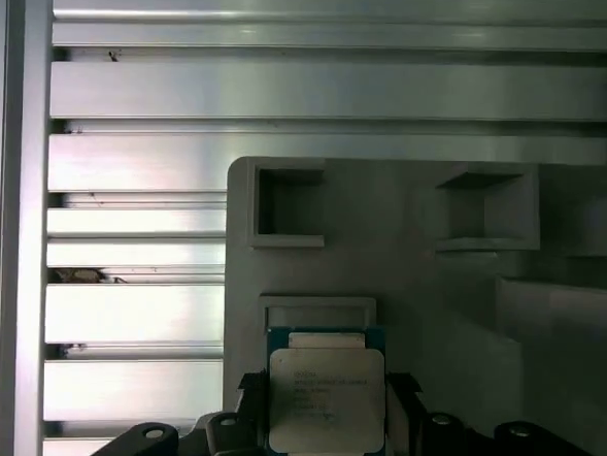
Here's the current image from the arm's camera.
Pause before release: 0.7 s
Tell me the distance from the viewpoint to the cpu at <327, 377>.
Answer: 144 mm
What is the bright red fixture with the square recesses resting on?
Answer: The fixture is grey, not red; it's on ribbed metal.
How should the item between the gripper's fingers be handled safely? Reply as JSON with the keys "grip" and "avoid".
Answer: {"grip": "hold it gently by its edges", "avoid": "touching the contacts underneath or squeezing hard"}
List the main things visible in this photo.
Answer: CPU, gripper fingers, grey fixture, ribbed metal surface
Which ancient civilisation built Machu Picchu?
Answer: The Inca
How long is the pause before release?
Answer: 0.7 s
